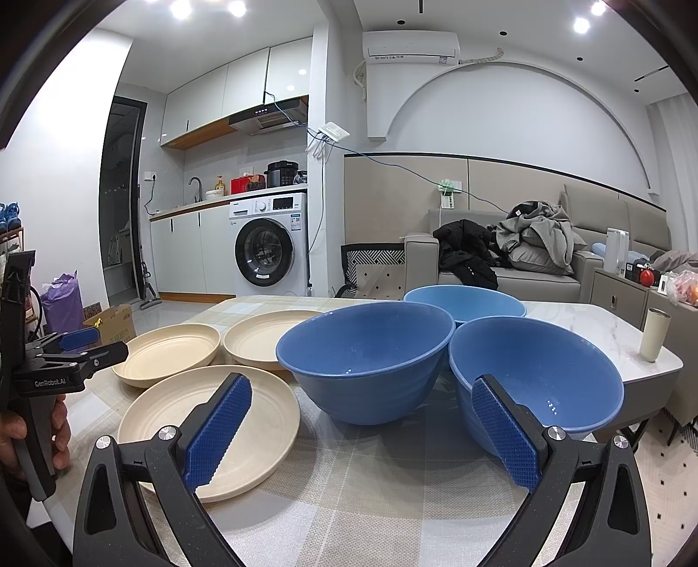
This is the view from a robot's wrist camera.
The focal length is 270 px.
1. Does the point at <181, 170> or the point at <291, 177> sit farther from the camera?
point at <181, 170>
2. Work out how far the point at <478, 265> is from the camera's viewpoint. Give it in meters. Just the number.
1.53
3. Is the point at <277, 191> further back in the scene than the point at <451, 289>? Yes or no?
Yes.
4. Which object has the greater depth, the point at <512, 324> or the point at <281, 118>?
point at <281, 118>
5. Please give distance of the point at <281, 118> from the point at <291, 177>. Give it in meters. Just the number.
0.66
